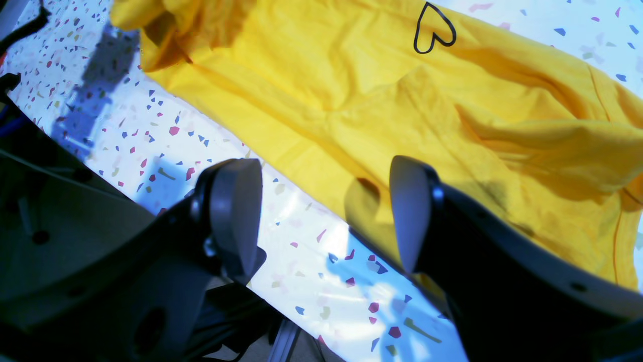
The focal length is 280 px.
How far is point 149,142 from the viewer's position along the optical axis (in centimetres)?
34.2

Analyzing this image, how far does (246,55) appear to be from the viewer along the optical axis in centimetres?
33.1

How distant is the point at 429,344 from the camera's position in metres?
0.220

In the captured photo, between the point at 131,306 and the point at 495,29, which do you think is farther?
the point at 495,29

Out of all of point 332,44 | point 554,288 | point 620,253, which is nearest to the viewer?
point 554,288

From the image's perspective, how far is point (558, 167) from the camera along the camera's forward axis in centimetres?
21.6

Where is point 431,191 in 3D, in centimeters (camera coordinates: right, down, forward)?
(3.1, 0.3, 7.9)

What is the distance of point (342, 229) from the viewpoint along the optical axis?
0.852ft

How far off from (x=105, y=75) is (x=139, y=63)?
0.064m

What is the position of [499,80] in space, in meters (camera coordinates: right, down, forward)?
(0.162, -0.092, 0.251)

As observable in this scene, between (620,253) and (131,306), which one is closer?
(131,306)

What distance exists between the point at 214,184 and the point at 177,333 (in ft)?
0.133

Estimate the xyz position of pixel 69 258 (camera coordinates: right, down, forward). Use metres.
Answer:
(-1.213, 0.368, 1.304)

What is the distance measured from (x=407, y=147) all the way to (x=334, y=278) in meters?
0.139

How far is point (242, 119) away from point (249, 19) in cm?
13.0

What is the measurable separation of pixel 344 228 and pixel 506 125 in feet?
0.529

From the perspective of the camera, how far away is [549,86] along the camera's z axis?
237 mm

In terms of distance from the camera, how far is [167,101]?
0.353m

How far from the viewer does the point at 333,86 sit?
0.292 m

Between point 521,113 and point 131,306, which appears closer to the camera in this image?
point 131,306

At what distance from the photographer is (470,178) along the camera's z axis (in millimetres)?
237

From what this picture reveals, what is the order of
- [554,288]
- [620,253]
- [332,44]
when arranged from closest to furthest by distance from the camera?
[554,288], [620,253], [332,44]

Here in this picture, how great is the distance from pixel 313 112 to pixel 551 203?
8.85 inches
